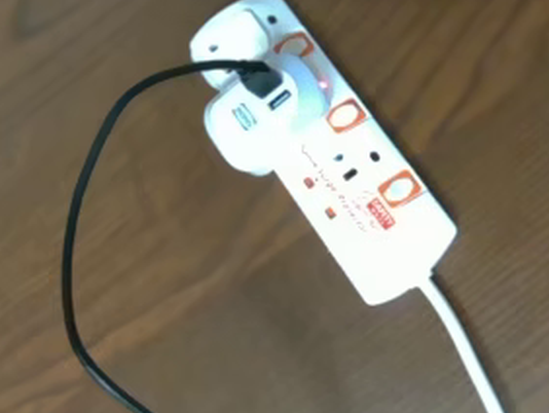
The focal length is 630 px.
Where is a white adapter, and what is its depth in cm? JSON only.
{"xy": [294, 129], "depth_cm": 34.9}
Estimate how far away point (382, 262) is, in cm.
35.4
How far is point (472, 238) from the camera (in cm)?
36.3
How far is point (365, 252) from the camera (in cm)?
35.7
